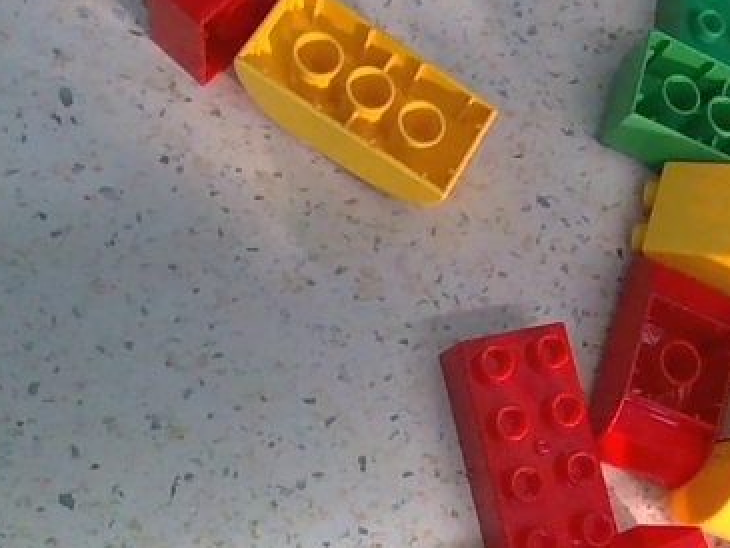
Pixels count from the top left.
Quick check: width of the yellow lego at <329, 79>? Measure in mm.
Approximately 36 millimetres
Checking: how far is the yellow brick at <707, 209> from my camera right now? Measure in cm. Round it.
Approximately 23 centimetres
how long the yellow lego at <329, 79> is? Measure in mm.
Approximately 64 millimetres
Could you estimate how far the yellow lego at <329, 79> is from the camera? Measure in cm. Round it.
Approximately 20 centimetres
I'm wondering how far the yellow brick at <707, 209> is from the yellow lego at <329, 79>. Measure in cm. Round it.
Approximately 11 centimetres
